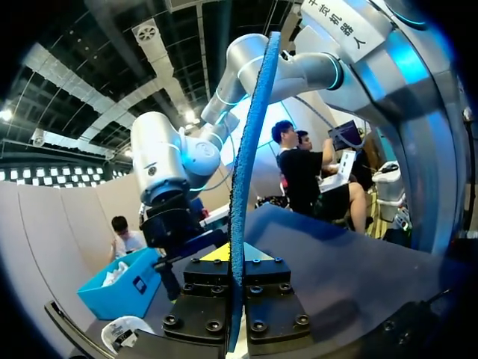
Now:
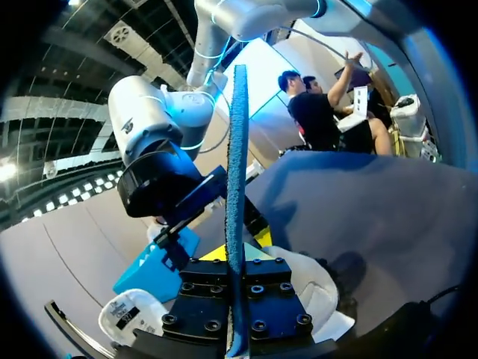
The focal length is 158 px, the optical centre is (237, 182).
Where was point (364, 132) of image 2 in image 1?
[342, 195]
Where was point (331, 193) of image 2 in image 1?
[300, 256]
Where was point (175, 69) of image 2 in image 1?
[181, 86]
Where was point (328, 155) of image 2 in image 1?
[305, 219]
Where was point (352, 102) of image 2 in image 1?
[338, 162]
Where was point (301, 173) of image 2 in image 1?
[276, 230]
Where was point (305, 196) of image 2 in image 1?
[276, 254]
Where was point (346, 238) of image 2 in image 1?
[306, 297]
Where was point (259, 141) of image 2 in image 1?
hidden
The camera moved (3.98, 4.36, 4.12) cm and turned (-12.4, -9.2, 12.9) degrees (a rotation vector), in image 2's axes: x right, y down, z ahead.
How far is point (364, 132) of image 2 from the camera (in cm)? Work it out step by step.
In image 1: (342, 195)
Lens distortion: too large to triangulate
Depth: about 79.1 cm
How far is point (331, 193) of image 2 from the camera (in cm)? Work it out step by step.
In image 1: (300, 256)
Lens distortion: too large to triangulate
Depth: about 30.0 cm
